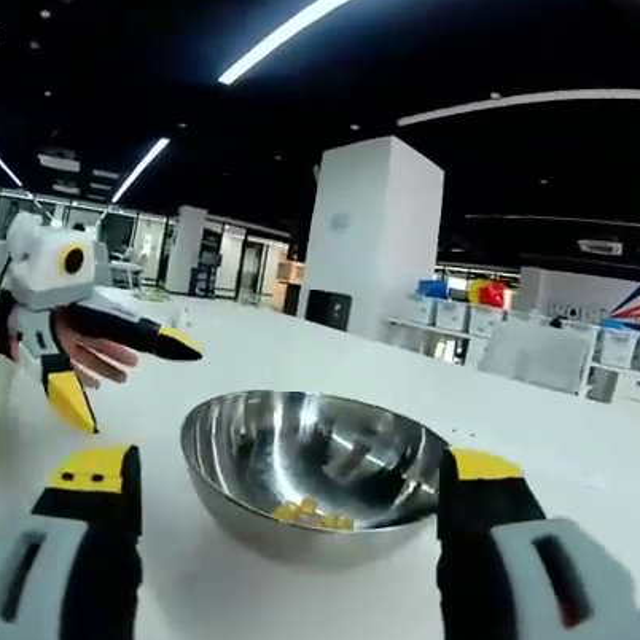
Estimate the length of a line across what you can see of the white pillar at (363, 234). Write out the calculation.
Real span ≈ 141.1 cm
Opposite edges: (310, 227), (436, 245)
Apparent span = √((436 - 310)² + (245 - 227)²) = 127 px
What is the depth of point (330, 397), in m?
0.299
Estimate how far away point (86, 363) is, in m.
0.297
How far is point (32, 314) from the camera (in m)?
0.223
